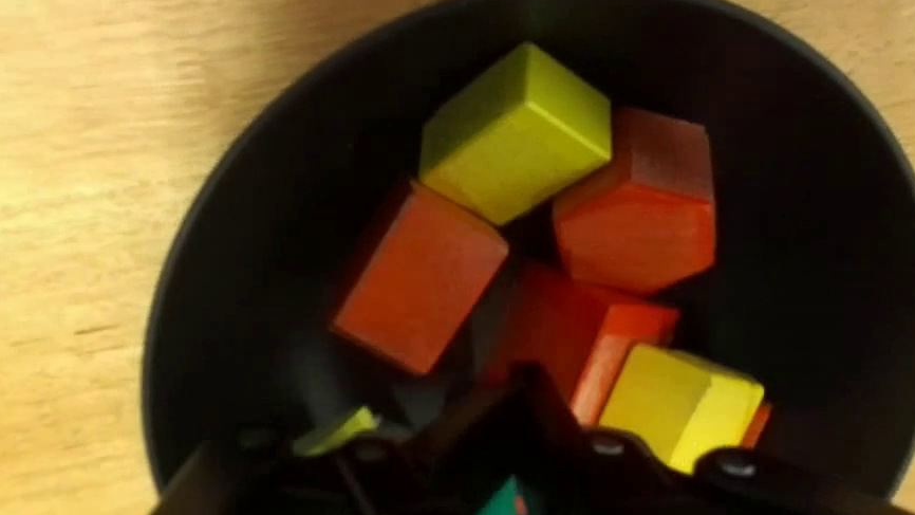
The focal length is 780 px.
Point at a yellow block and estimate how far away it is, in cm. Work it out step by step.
Position in the image: (519, 133)
Opposite edges: (447, 196), (587, 83)
Size in the image = sqrt((587 - 447)**2 + (196 - 83)**2) = 180 px
True size ~ 4.0 cm
Distance = focal length * true size / size in the image = 780 * 4.0 / 180 = 17.3 cm
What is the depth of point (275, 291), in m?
0.20
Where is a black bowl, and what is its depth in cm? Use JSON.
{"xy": [815, 308], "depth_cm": 19.3}
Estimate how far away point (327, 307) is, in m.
0.21
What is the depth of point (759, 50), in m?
0.15
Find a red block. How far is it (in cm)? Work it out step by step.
Position in the image: (434, 253)
Opposite edges: (376, 353), (458, 206)
Size in the image = sqrt((458 - 376)**2 + (353 - 206)**2) = 168 px
True size ~ 4.1 cm
Distance = focal length * true size / size in the image = 780 * 4.1 / 168 = 19.0 cm
